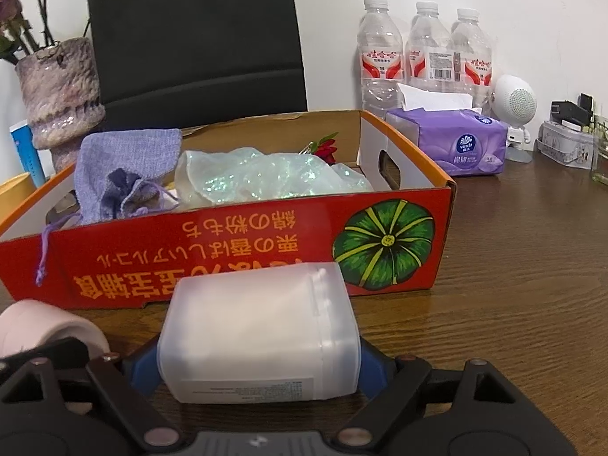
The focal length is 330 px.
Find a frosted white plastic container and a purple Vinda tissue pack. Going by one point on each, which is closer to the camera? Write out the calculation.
Frosted white plastic container: pixel (259, 336), depth ~ 11.5 cm
Purple Vinda tissue pack: pixel (453, 142), depth ~ 29.9 cm
Compare the depths: 11.5 < 29.9
Answer: frosted white plastic container
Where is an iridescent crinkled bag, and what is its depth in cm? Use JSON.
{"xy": [259, 175], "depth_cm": 17.5}
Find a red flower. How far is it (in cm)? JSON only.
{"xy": [325, 149], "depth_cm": 31.7}
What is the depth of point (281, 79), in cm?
32.0
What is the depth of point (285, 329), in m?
0.12
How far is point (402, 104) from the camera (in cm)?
33.1
